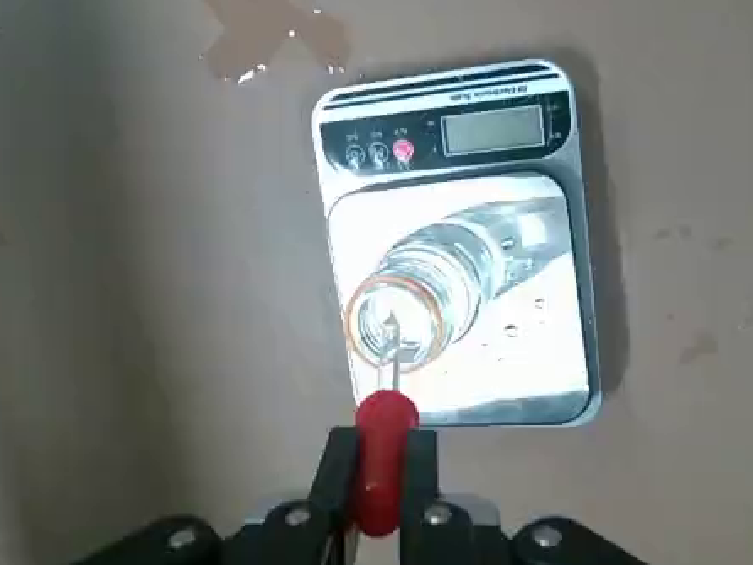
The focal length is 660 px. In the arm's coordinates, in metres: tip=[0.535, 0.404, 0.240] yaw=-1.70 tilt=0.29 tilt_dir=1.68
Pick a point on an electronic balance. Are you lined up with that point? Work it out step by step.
Electronic balance: at (451, 188)
Where the gripper would land: (513, 267)
Offset right in the image ≈ -0.034 m
Offset up in the image ≈ 0.042 m
Image right, in the arm's axes = (cos(yaw), sin(yaw)) = (cos(-1.70), sin(-1.70)) = (-0.129, -0.992)
Image up, in the arm's axes = (-sin(yaw), cos(yaw)) = (0.992, -0.129)
Move = offset right * image right + offset up * image up = -0.034 * (-0.129, -0.992) + 0.042 * (0.992, -0.129) = (0.046, 0.028) m
New position = tip + move = (0.535, 0.404) + (0.046, 0.028) = (0.581, 0.432) m
Length of the move = sqrt(0.046^2 + 0.028^2) = 0.054 m
Lined up (within 0.02 m)? 0.054 >= 0.02, so no
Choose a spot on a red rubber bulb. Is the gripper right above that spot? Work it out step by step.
Red rubber bulb: at (389, 414)
Where the gripper would land: (513, 267)
Offset right in the image ≈ 0.000 m
Offset up in the image ≈ 0.012 m, after correcting for the viewing angle (in raw pixels, the point is below the landing spot)
Image right, in the arm's axes = (cos(yaw), sin(yaw)) = (cos(-1.70), sin(-1.70)) = (-0.129, -0.992)
Image up, in the arm's axes = (-sin(yaw), cos(yaw)) = (0.992, -0.129)
Move = offset right * image right + offset up * image up = 0.000 * (-0.129, -0.992) + 0.012 * (0.992, -0.129) = (0.012, -0.002) m
New position = tip + move = (0.535, 0.404) + (0.012, -0.002) = (0.547, 0.402) m
Length of the move = sqrt(0.012^2 + (-0.002)^2) = 0.012 m
Lined up (within 0.02 m)? 0.012 < 0.02, so yes
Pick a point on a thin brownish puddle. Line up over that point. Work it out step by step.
Thin brownish puddle: at (257, 14)
Where the gripper would land: (513, 267)
Offset right in the image ≈ -0.161 m
Offset up in the image ≈ 0.141 m
Image right, in the arm's axes = (cos(yaw), sin(yaw)) = (cos(-1.70), sin(-1.70)) = (-0.129, -0.992)
Image up, in the arm's axes = (-sin(yaw), cos(yaw)) = (0.992, -0.129)
Move = offset right * image right + offset up * image up = -0.161 * (-0.129, -0.992) + 0.141 * (0.992, -0.129) = (0.161, 0.142) m
New position = tip + move = (0.535, 0.404) + (0.161, 0.142) = (0.696, 0.546) m
Length of the move = sqrt(0.161^2 + 0.142^2) = 0.215 m
Lined up to begin with (within 0.02 m)? 0.215 >= 0.02, so no
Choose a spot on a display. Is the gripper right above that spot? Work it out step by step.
Display: at (505, 129)
Where the gripper would land: (513, 267)
Offset right in the image ≈ -0.006 m
Offset up in the image ≈ 0.073 m
Image right, in the arm's axes = (cos(yaw), sin(yaw)) = (cos(-1.70), sin(-1.70)) = (-0.129, -0.992)
Image up, in the arm's axes = (-sin(yaw), cos(yaw)) = (0.992, -0.129)
Move = offset right * image right + offset up * image up = -0.006 * (-0.129, -0.992) + 0.073 * (0.992, -0.129) = (0.073, -0.003) m
New position = tip + move = (0.535, 0.404) + (0.073, -0.003) = (0.608, 0.401) m
Length of the move = sqrt(0.073^2 + (-0.003)^2) = 0.073 m
Lined up (within 0.02 m)? 0.073 >= 0.02, so no
